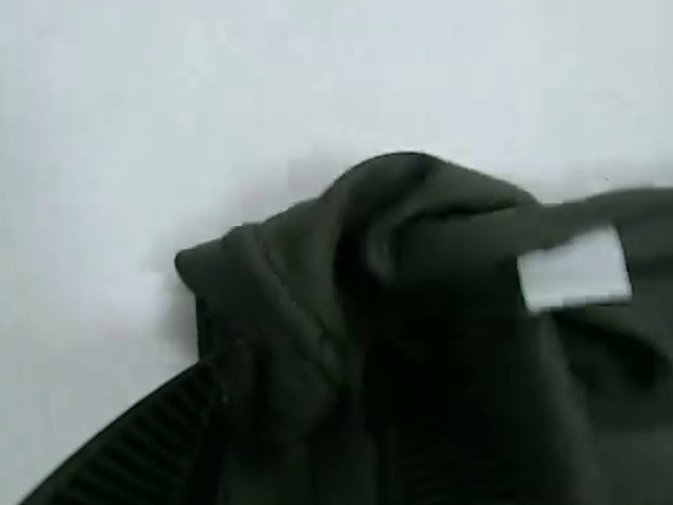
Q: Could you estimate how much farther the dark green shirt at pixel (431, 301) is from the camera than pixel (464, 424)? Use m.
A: 0.020
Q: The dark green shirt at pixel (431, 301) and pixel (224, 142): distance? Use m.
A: 0.061
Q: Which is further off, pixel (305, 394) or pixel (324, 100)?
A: pixel (324, 100)
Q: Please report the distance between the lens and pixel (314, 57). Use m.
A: 0.151
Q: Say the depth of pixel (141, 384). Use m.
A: 0.144
